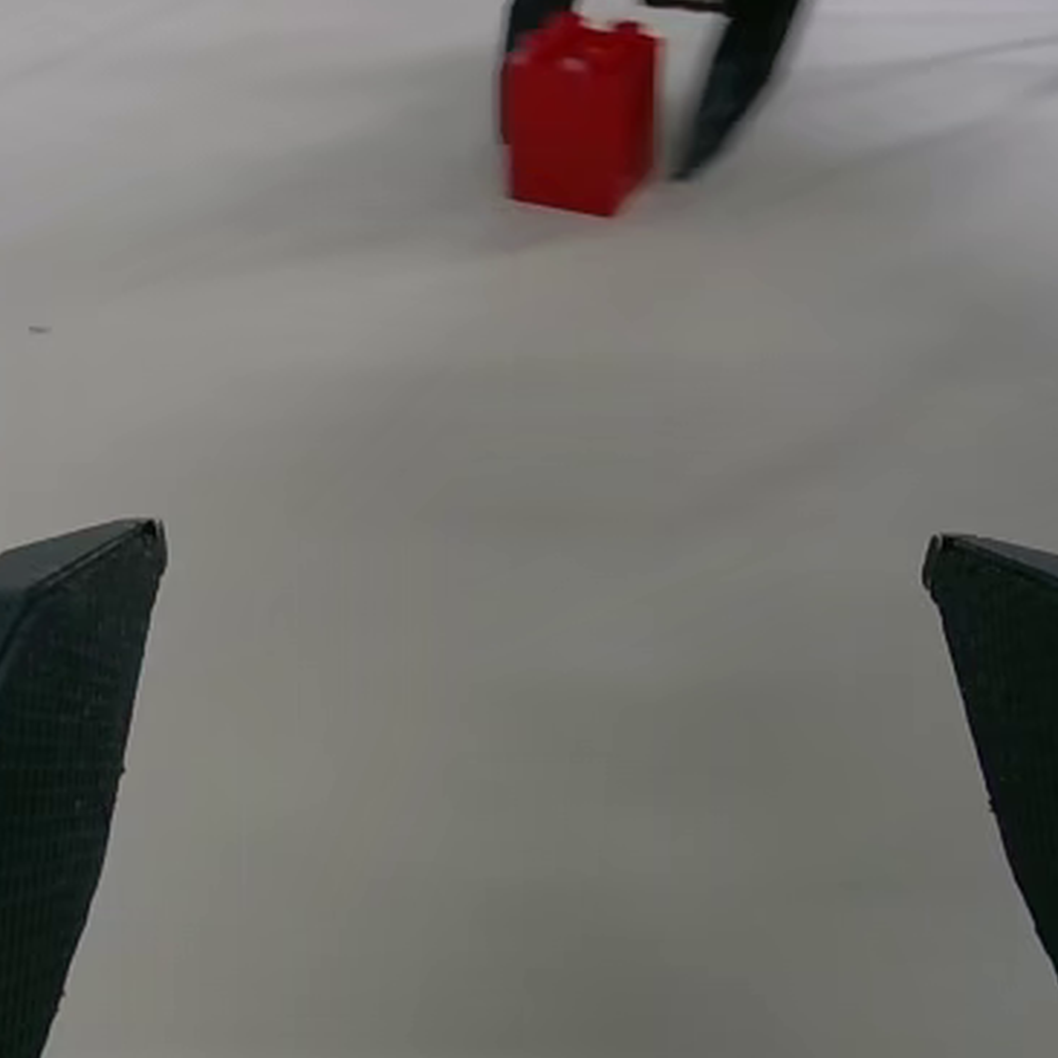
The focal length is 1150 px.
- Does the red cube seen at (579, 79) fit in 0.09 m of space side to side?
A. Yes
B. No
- A
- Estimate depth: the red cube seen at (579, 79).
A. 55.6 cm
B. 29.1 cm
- B
